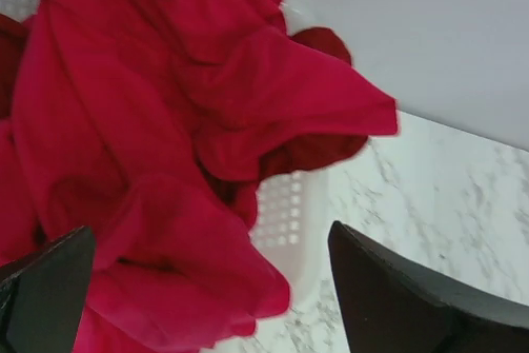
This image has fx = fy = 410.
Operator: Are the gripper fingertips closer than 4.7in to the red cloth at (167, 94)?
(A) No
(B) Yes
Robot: A
